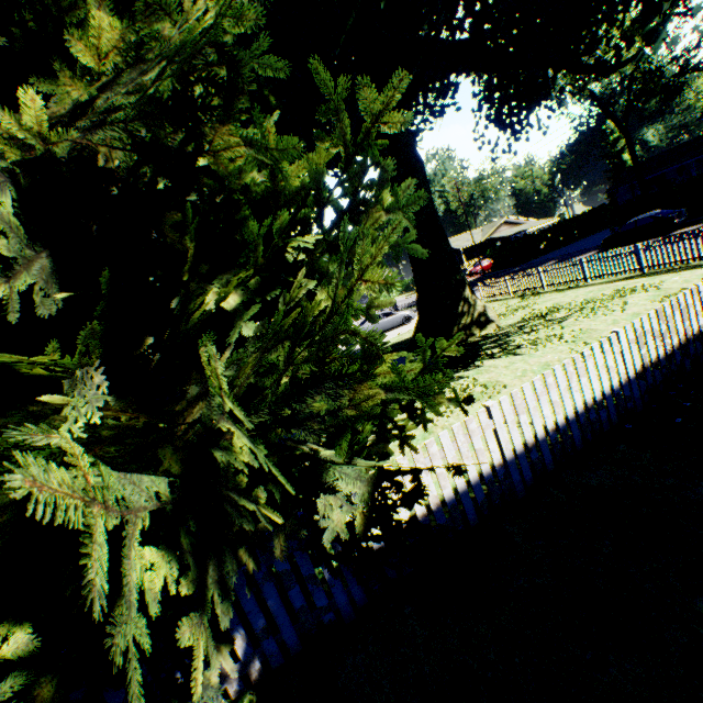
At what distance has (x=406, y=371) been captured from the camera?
2.09 meters

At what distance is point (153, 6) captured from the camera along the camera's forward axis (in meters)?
2.26

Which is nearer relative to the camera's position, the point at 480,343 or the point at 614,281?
the point at 480,343

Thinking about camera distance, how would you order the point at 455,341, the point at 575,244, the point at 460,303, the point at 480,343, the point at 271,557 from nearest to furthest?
the point at 455,341 → the point at 271,557 → the point at 480,343 → the point at 460,303 → the point at 575,244

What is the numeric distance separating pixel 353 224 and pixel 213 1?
5.66 feet

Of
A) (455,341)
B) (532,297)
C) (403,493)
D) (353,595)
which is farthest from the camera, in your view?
(532,297)

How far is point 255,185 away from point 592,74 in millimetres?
14001

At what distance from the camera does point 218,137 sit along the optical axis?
6.67ft

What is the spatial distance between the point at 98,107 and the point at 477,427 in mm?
5016

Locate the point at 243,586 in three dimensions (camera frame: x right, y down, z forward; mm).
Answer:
(-1150, 2493, 3736)

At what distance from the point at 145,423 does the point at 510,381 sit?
8.90 metres

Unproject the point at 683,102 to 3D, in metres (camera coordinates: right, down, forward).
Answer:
(74.98, -56.14, 79.31)

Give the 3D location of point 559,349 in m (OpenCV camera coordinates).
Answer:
(6.08, -0.05, 10.27)

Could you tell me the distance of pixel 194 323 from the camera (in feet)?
9.37

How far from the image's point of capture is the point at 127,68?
7.75ft

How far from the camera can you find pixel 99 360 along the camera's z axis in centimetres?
244

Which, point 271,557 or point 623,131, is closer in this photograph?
point 271,557

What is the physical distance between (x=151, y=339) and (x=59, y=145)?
1.43 meters

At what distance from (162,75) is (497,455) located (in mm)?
5265

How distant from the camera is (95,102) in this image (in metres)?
2.29

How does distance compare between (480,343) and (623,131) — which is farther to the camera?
(623,131)

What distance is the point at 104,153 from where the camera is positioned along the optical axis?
3279mm

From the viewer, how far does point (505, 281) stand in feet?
73.5
